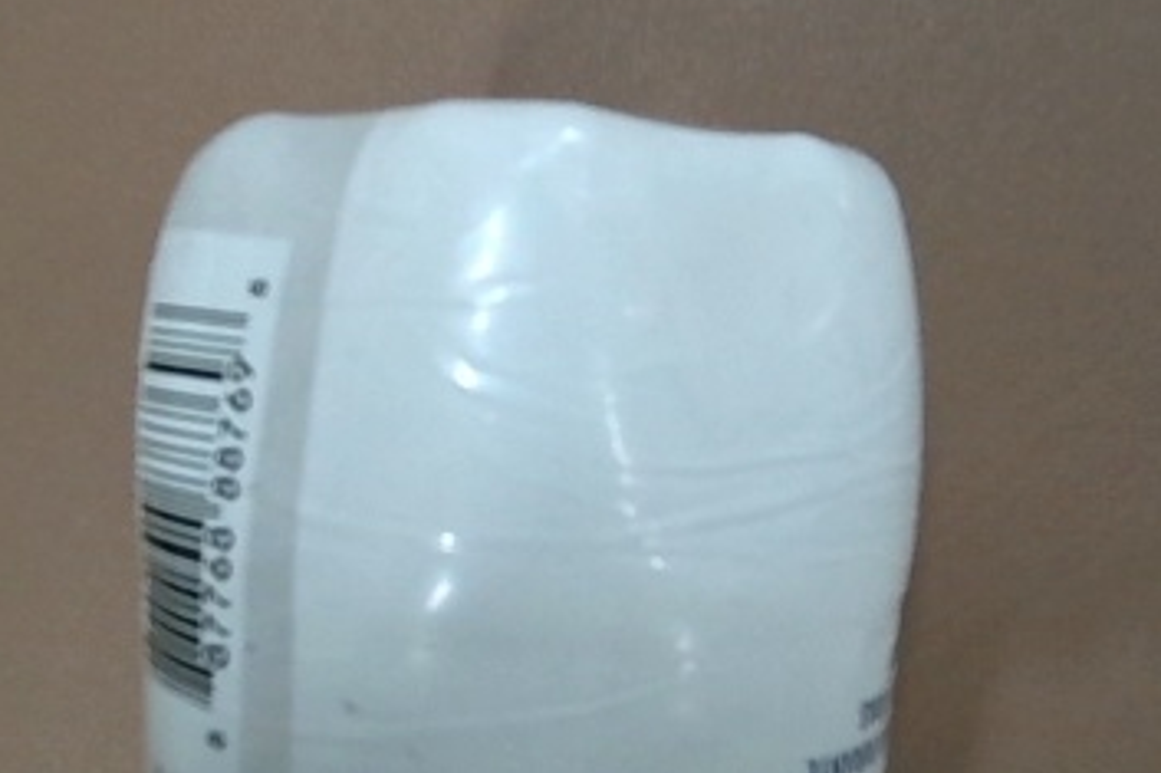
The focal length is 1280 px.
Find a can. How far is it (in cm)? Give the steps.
Location: (531, 652)
Endpoints: (149, 656), (892, 656)
Apparent size = 892 − 149 = 743 px
True size ≈ 6.5 cm
Distance = focal length × true size ÷ apparent size = 1280 × 6.5 ÷ 743 = 11.2 cm
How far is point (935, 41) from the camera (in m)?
0.175
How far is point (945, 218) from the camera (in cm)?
17.9
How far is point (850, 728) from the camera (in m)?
0.111
